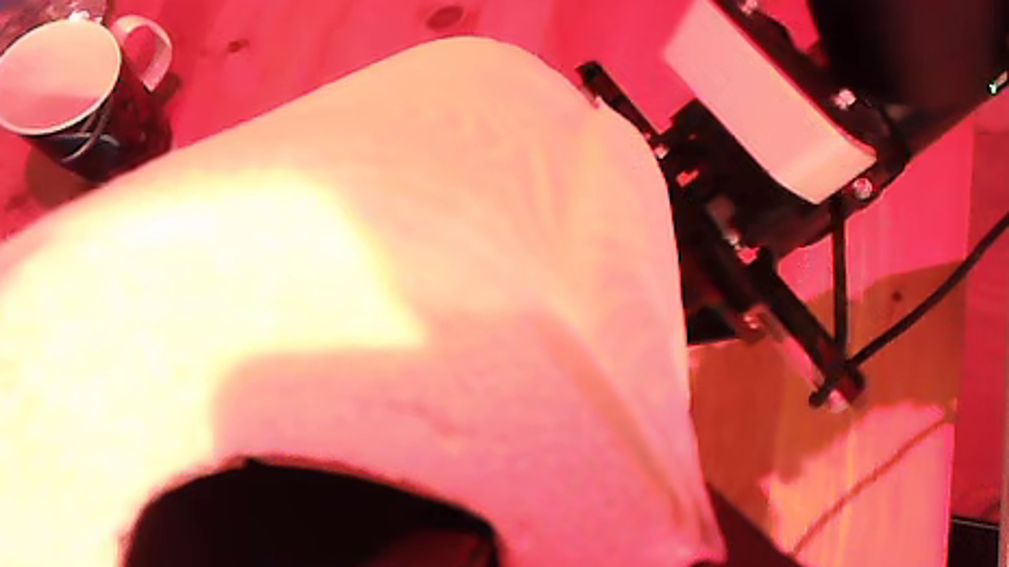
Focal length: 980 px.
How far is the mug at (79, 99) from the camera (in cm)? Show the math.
Real size ≈ 9.7 cm
Edges: (79, 16), (79, 174)
Apparent size = 174 − 16 = 158 px
Depth = focal length × real size / apparent size = 980 × 9.7 / 158 = 60.2 cm
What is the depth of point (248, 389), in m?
0.09
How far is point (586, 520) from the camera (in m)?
0.09
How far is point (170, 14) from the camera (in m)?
0.70
